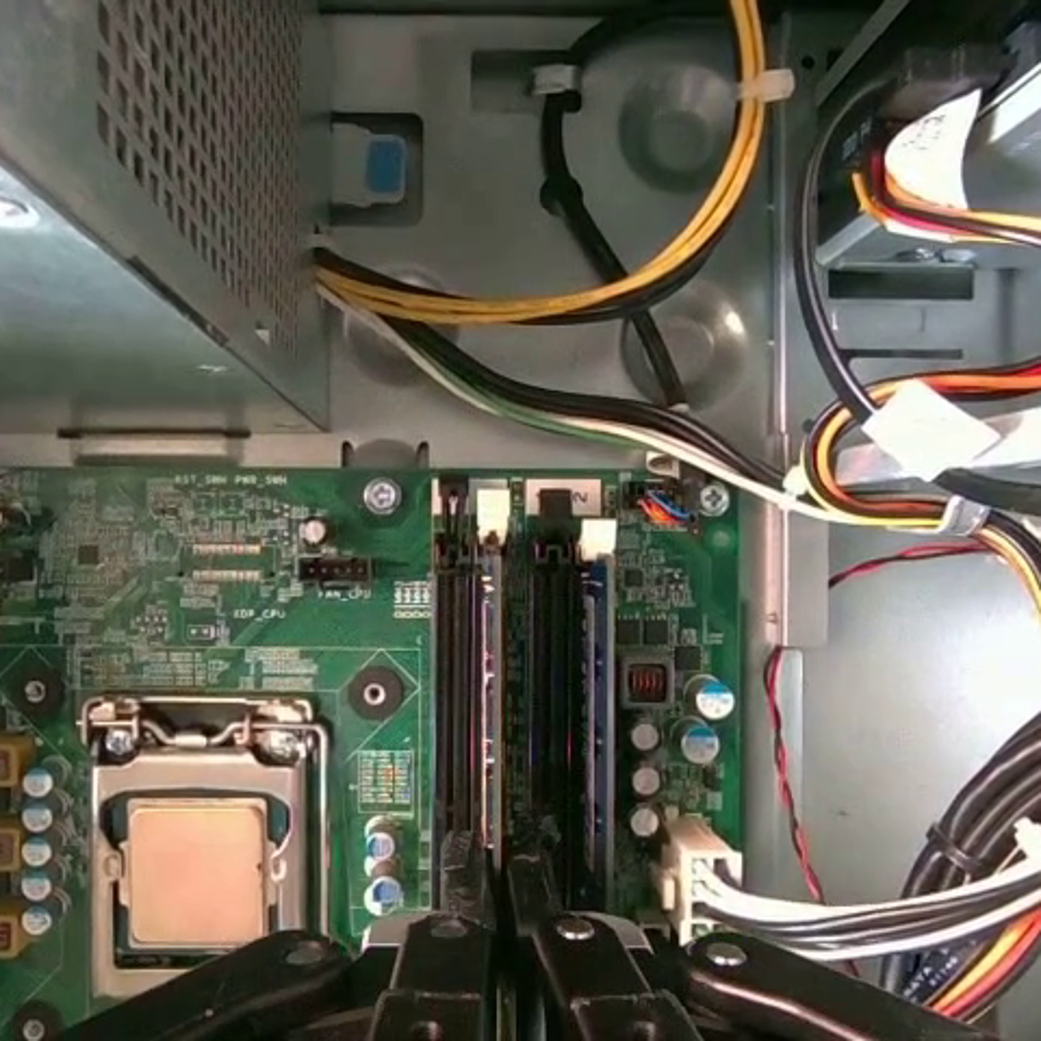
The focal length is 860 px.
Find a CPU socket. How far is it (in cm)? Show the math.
Location: (211, 814)
Endpoints: (92, 848), (326, 839)
Size in pixels = √((326 − 92)² + (848 − 839)²) = 234 px
True size ≈ 5.0 cm
Depth = focal length × true size / size in pixels = 860 × 5.0 / 234 = 18.4 cm
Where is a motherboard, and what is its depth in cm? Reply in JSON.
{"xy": [100, 727], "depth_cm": 18.5}
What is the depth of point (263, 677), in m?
0.188
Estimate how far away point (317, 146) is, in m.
0.179
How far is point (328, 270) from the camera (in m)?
0.174
